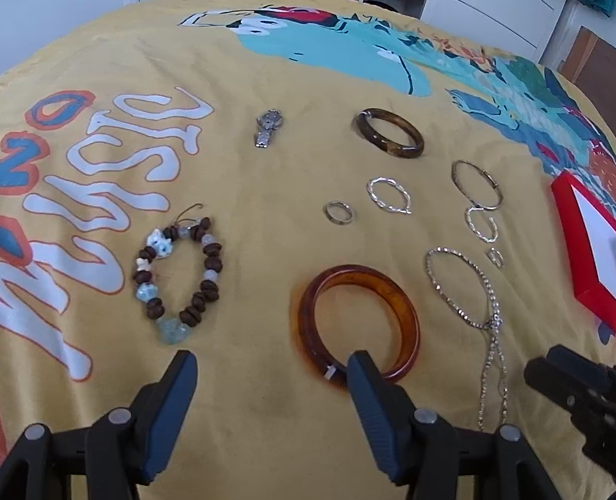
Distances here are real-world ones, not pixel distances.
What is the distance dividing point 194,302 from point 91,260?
0.070 metres

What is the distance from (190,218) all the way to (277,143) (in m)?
0.111

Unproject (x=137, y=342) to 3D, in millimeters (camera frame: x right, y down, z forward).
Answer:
(-85, 46, 133)

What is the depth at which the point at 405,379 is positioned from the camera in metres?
0.157

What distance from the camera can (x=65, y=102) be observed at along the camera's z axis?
244 millimetres

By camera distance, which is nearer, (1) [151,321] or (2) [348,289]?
(1) [151,321]

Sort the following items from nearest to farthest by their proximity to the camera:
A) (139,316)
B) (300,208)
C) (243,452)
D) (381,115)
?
(243,452)
(139,316)
(300,208)
(381,115)

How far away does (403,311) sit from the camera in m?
0.181

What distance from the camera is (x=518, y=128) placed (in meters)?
0.447

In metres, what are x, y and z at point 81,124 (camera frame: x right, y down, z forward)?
(-0.213, -0.129, 0.221)

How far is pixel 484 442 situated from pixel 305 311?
113mm

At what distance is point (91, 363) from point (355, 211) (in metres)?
0.196

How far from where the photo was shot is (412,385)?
0.156 meters

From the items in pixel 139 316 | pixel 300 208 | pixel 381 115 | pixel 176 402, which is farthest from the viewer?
pixel 381 115

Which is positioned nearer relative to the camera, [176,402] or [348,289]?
[176,402]

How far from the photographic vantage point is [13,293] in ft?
0.388

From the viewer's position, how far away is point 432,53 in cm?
59.6

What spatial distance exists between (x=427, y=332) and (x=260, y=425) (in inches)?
4.47

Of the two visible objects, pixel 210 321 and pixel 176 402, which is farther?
pixel 210 321

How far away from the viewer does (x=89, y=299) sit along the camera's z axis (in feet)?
0.438

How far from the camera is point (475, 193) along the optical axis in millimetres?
286

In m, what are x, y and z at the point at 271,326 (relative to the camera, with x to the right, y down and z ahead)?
(-0.019, 0.040, 0.158)

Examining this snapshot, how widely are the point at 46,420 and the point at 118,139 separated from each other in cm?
22.1
